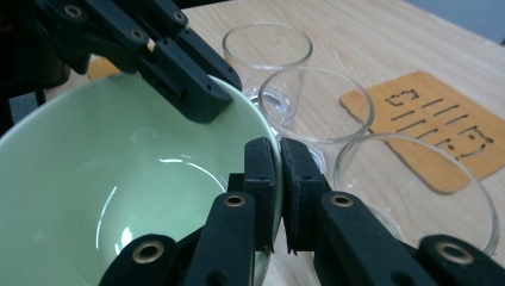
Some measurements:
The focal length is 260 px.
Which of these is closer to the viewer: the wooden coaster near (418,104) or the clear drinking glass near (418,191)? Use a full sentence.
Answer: Comparing how far the wooden coaster near (418,104) and the clear drinking glass near (418,191) are from the camera, the nearer is the clear drinking glass.
